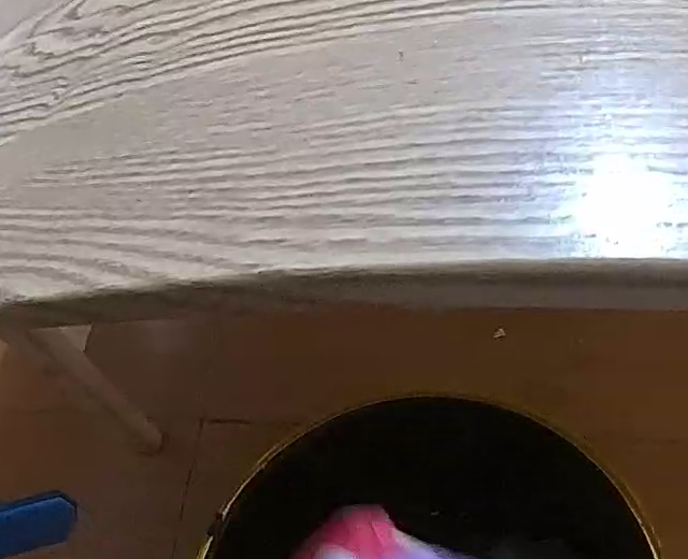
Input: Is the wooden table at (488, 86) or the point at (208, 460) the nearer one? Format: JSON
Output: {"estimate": "wooden table at (488, 86)"}
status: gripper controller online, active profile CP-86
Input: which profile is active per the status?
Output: CP-86
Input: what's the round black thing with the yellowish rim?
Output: It looks like an open black bin or bucket with a gold-yellow rim.
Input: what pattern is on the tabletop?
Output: It has a wavy wood-grain pattern in pale and grey-brown streaks.
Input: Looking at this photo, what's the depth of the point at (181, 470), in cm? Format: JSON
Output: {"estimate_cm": 65.6}
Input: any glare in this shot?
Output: Yes, there's a bright white glare spot on the right side of the tabletop.
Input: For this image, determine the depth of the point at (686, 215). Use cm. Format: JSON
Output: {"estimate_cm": 12.1}
